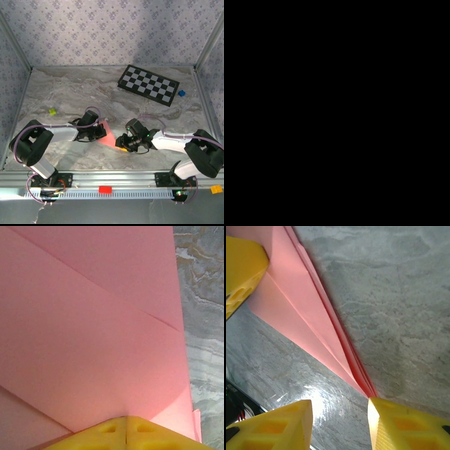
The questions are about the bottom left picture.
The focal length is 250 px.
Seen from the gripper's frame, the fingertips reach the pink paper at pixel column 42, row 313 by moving 2.2 cm to the left, 4.9 cm up and 0.7 cm back.
